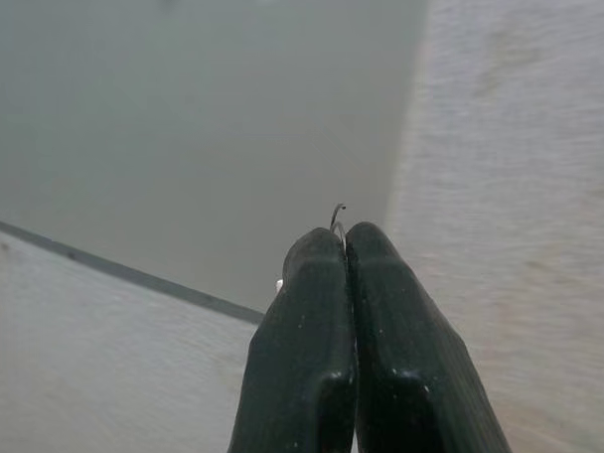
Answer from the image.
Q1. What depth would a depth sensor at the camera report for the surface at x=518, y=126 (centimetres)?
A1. 10.8

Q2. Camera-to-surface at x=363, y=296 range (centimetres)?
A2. 7.0

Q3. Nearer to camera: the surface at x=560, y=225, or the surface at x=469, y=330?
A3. surface at x=560, y=225

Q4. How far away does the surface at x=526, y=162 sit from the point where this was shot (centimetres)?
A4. 11.1

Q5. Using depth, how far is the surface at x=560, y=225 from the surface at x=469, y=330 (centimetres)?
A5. 4.6

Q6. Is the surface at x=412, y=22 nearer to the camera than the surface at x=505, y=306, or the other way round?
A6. surface at x=412, y=22

